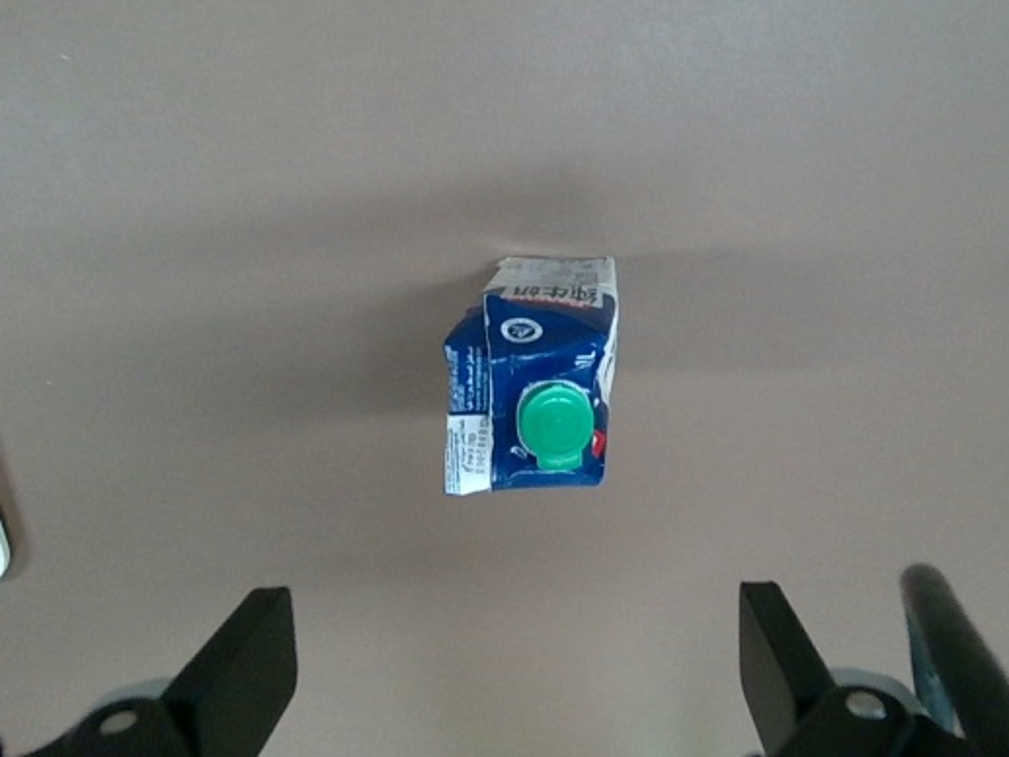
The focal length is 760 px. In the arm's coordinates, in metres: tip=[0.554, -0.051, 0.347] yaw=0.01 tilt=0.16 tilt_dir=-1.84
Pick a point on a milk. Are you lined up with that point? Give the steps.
Milk: at (535, 406)
Spot straight below the gripper: (552, 365)
Gap right in the image ≈ -0.006 m
Gap up in the image ≈ -0.014 m
Image right, in the arm's axes = (cos(yaw), sin(yaw)) = (cos(0.01), sin(0.01)) = (1.000, 0.010)
Image up, in the arm's axes = (-sin(yaw), cos(yaw)) = (-0.010, 1.000)
Move = gap right × image right + gap up × image up = -0.006 × (1.000, 0.010) + (-0.014) × (-0.010, 1.000) = (-0.006, -0.014) m
Goal = tip + move = (0.554, -0.051) + (-0.006, -0.014) = (0.548, -0.065) m
Distance to move = √((-0.006)² + (-0.014)²) = 0.015 m
Lined up (within 0.02 m)? 0.015 < 0.02, so yes
